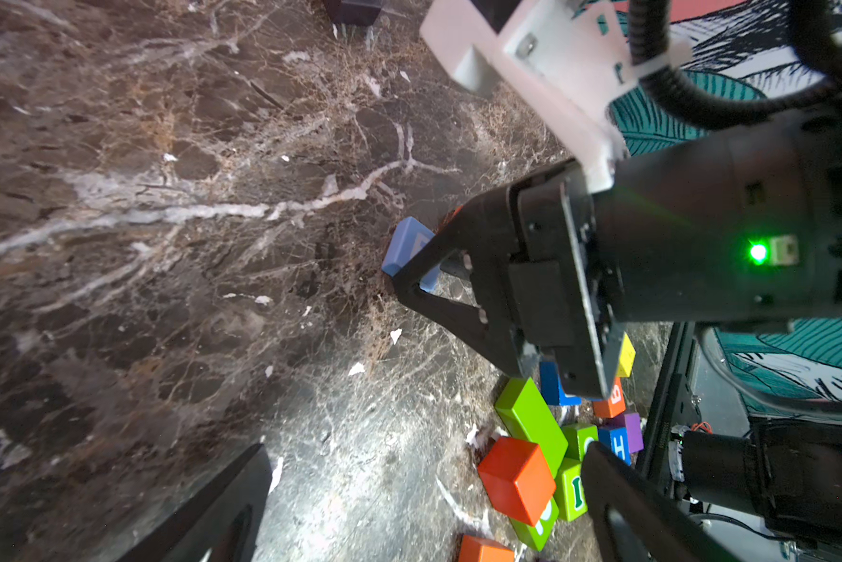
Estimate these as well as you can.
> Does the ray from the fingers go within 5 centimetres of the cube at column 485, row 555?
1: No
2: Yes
1
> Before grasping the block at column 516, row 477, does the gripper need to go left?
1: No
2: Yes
1
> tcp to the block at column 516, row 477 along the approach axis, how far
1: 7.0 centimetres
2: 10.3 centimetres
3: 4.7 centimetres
3
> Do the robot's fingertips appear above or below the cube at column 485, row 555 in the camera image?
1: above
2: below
1
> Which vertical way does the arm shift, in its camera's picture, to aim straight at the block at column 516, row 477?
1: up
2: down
2
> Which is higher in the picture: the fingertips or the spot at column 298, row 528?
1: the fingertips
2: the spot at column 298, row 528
1
